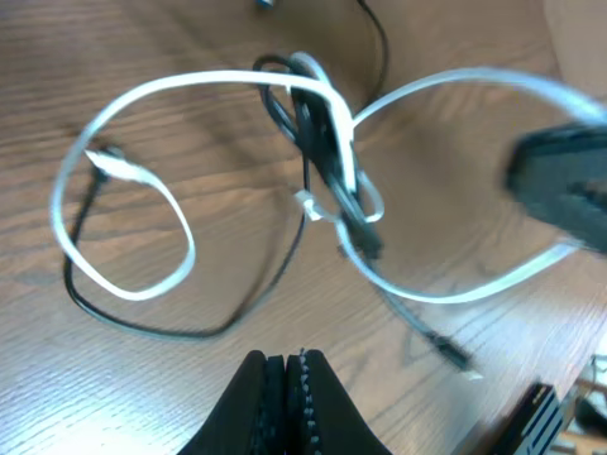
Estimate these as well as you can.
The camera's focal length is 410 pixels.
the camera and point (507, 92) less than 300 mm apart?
no

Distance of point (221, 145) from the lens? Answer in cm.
33.0

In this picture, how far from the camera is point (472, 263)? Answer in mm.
518

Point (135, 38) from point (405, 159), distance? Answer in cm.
29.6

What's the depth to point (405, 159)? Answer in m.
0.462

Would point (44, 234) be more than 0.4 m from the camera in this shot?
no

